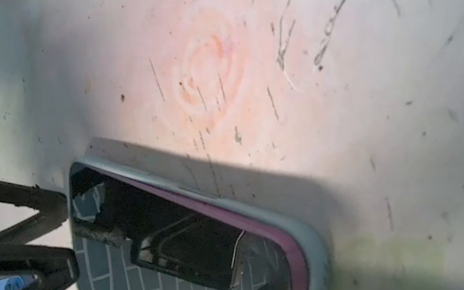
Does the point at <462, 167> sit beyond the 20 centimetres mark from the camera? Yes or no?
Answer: No
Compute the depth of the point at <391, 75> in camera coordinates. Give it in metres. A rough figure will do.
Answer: Its depth is about 0.09 metres.
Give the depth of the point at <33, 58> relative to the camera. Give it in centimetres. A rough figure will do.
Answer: Somewhere near 25 centimetres.
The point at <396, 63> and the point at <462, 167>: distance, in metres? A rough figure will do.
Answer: My estimate is 0.03 metres.
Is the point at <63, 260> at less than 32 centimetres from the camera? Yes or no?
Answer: Yes
